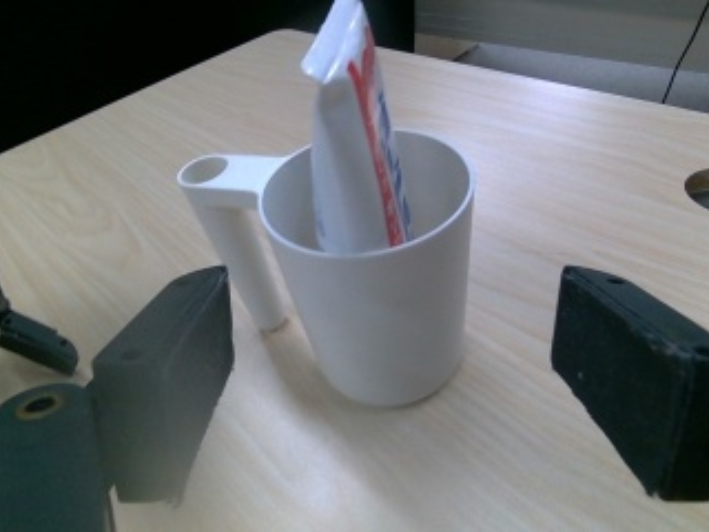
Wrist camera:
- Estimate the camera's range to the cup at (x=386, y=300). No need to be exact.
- Around 6 in.
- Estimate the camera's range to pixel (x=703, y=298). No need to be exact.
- Around 9 in.
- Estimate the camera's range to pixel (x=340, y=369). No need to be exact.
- Around 8 in.
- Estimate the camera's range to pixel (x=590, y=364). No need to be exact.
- Around 3 in.
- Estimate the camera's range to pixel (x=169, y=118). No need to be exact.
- Around 19 in.
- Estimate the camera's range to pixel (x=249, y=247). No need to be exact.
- Around 8 in.
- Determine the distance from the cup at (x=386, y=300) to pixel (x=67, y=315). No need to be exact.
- About 9 in, straight-line.
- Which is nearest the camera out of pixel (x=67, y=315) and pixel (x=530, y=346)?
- The nearer one is pixel (x=530, y=346).
